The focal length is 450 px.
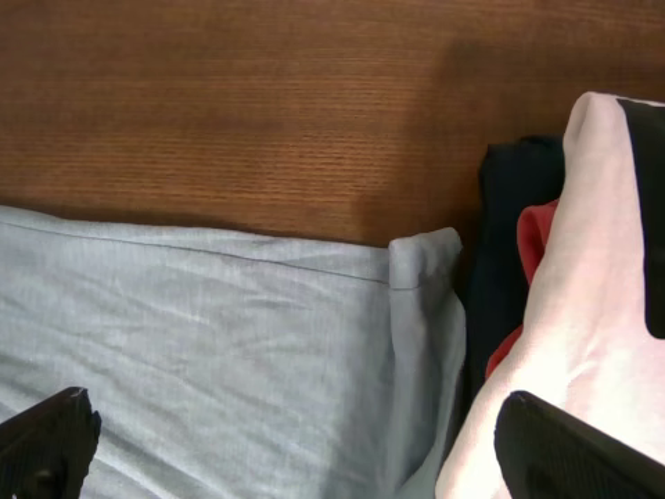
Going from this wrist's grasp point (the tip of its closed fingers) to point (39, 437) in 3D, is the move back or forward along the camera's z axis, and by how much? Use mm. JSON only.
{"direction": "back", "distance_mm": 23}

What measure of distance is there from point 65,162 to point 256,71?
0.349 feet

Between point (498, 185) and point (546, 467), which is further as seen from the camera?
point (498, 185)

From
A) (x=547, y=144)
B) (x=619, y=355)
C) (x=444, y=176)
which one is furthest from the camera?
(x=444, y=176)

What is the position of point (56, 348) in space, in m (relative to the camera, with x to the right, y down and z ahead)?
(-0.130, 0.047, 0.201)

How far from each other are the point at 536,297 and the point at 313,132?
129 millimetres

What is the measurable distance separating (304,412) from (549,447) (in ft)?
0.472

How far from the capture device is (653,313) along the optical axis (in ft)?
0.497

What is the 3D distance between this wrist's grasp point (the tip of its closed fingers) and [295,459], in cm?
12.7

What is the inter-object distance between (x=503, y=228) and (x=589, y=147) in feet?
0.142

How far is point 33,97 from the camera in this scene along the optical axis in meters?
0.214

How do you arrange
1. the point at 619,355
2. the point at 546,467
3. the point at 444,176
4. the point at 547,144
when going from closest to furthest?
the point at 546,467, the point at 619,355, the point at 547,144, the point at 444,176

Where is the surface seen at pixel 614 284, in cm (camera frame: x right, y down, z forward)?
(9.0, 1.1, 15.1)

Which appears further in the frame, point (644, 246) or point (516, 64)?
point (516, 64)

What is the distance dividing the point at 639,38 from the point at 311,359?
23.8 cm

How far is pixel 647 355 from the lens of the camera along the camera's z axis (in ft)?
0.492

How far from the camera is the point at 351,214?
0.729 ft

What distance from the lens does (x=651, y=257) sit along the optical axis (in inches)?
6.06

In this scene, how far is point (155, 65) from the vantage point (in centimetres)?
22.2

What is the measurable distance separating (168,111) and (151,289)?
8.9 centimetres

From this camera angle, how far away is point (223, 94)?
0.224m

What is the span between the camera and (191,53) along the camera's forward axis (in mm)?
225

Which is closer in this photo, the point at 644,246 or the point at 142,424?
the point at 644,246

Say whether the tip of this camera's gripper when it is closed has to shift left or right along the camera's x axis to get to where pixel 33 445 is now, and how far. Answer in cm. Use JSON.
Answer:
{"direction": "left", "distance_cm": 4.1}

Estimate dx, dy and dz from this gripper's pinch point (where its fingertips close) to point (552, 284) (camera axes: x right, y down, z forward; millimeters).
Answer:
(78, -23, 56)

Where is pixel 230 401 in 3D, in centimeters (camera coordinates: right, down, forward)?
(-4.7, 7.0, 20.6)

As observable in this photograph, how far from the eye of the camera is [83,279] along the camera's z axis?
20.6cm
